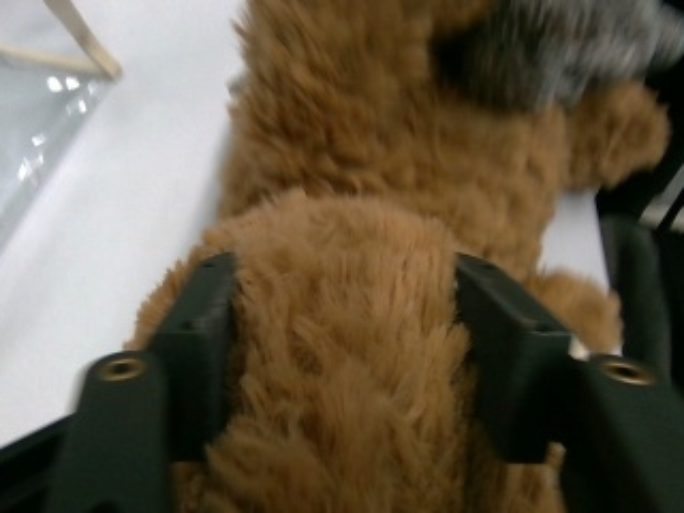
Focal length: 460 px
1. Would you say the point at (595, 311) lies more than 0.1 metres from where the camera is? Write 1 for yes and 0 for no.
1
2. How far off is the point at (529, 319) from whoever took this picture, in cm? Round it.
approximately 8 centimetres
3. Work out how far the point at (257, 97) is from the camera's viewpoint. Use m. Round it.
approximately 0.18 metres
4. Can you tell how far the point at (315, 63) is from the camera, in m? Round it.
approximately 0.17 metres
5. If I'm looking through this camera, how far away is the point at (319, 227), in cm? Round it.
approximately 12 centimetres
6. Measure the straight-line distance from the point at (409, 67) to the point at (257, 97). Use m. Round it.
approximately 0.06 metres
